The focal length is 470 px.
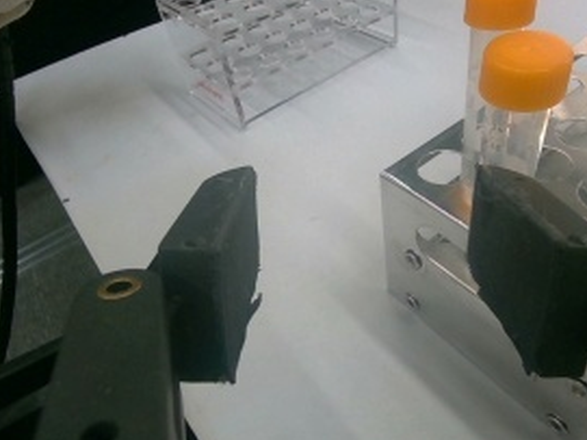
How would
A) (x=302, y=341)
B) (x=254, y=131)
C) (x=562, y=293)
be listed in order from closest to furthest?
(x=562, y=293) < (x=302, y=341) < (x=254, y=131)

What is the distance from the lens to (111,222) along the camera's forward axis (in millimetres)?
288

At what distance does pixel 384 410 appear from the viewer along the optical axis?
7.14 inches

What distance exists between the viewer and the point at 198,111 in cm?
35.6

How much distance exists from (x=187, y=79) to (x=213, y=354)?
1.095ft

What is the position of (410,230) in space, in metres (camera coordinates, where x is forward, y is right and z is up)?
(0.172, 0.044, -0.004)

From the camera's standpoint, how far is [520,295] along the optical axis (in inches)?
3.25

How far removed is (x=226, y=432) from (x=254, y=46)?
227 mm

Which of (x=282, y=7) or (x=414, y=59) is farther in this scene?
(x=414, y=59)

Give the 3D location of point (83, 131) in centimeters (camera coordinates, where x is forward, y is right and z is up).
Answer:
(36.3, -15.6, 6.7)

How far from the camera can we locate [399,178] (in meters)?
0.164

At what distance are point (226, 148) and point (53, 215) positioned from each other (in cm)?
126.0

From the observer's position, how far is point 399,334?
0.664ft

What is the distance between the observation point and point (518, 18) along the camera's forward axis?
0.134 m

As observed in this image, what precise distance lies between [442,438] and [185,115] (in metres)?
0.277

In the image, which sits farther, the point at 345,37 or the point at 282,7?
the point at 345,37

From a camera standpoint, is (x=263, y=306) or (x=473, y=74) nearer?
(x=473, y=74)

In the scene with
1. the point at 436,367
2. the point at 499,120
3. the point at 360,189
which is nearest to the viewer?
the point at 499,120

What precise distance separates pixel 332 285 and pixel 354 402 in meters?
0.058

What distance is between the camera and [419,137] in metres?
0.292

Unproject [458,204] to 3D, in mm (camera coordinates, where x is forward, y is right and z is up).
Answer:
(152, 54, 5)

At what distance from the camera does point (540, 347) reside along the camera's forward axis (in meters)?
0.078

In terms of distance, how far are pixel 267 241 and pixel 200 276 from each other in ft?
0.584
